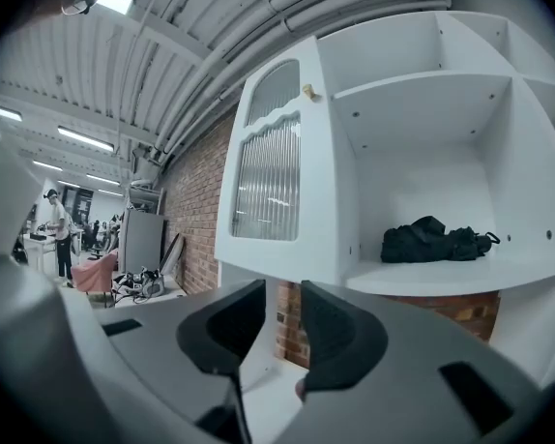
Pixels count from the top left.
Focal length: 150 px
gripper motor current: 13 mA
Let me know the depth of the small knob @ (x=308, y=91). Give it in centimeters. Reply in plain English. Close to 20.3 cm.
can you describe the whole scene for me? a gripper with dark fingertips is in front of a white cabinet that has a ribbed glass door and a black, crumpled item on a shelf. a brick wall runs off to the left under a white ceiling with pipes and strip lights. in the background there's a person standing, a pink chair and some clutter.
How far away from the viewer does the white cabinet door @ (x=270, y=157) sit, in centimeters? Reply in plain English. Approximately 28.3 cm.
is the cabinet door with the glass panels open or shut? it's open.
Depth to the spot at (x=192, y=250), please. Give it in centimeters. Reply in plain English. Maybe 119.2 cm.
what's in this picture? a gripper's view of a white wall cabinet with a dark bundle on its shelf, in a big room with a brick wall.
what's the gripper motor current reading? it's reading 13 mA.
